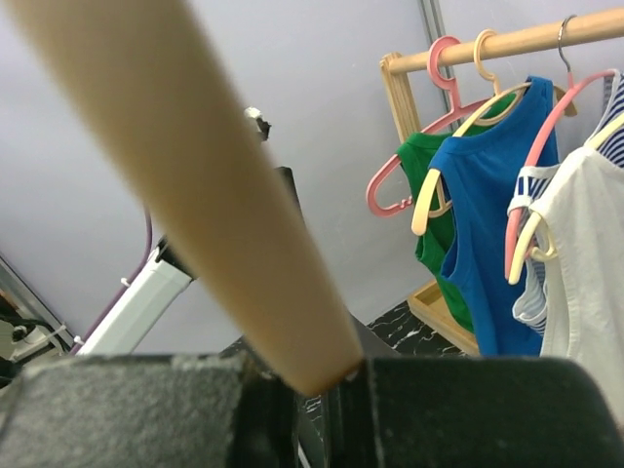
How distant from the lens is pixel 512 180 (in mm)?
554

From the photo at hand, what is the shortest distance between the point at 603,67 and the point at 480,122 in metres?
0.29

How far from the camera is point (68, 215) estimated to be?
738mm

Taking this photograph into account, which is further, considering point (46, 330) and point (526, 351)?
point (46, 330)

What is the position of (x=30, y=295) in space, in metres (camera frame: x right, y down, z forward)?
(-0.556, 0.113, 0.736)

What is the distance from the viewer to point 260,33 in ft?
2.52

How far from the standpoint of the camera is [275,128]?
2.724 feet

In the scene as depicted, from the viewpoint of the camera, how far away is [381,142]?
0.93 metres

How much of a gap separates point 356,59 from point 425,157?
378 millimetres

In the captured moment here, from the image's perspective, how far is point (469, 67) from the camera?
0.87m

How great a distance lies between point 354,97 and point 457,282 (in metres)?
0.51

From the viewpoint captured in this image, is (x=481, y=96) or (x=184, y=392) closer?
(x=184, y=392)

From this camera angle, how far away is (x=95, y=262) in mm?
776

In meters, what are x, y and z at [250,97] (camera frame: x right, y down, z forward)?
(-0.137, -0.293, 0.796)

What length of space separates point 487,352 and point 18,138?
2.947ft

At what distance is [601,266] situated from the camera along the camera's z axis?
39.4cm

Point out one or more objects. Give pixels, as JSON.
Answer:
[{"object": "bar", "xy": [214, 195]}]
